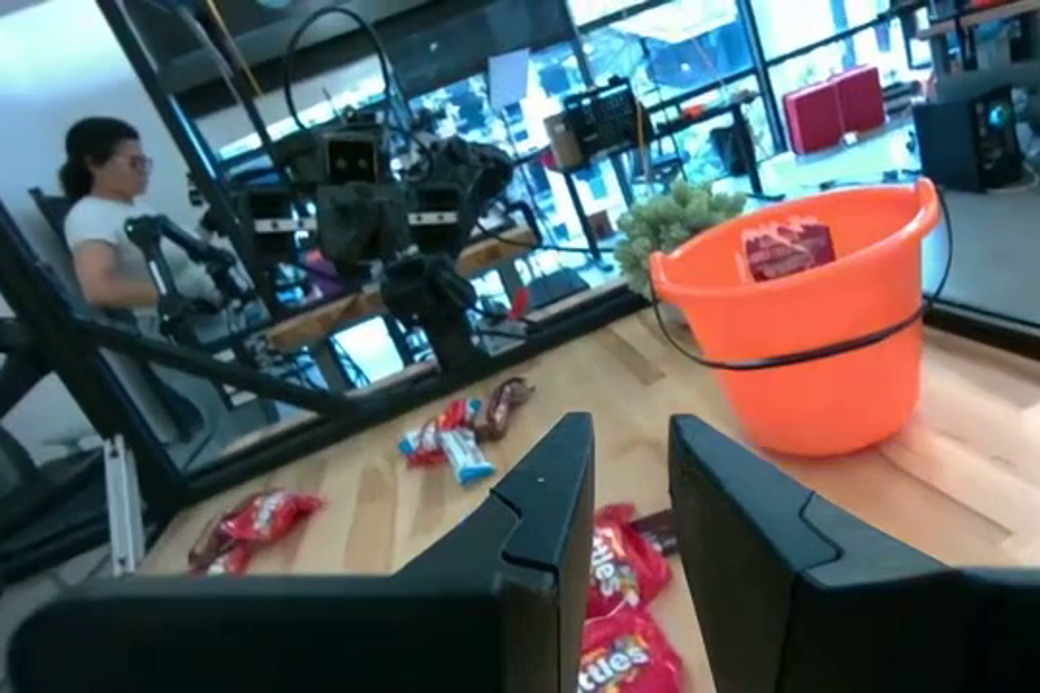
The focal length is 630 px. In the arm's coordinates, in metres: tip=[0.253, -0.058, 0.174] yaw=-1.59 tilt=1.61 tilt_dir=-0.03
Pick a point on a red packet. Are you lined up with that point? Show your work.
Red packet: pixel (786, 253)
Where the gripper would land if lowered vertically: below the image
Error right in the image ≈ 0.118 m
Error up in the image ≈ 0.360 m
Image right, in the arm's axes = (cos(yaw), sin(yaw)) = (cos(-1.59), sin(-1.59)) = (-0.019, -1.000)
Image up, in the arm's axes = (-sin(yaw), cos(yaw)) = (1.000, -0.019)
Move = error right × image right + error up × image up = 0.118 × (-0.019, -1.000) + 0.360 × (1.000, -0.019) = (0.358, -0.125) m
Target = tip + move = (0.253, -0.058) + (0.358, -0.125) = (0.611, -0.183) m
Distance to move = √(0.358² + (-0.125)²) = 0.379 m
Lined up (within 0.02 m)? 0.379 ≥ 0.02, so no
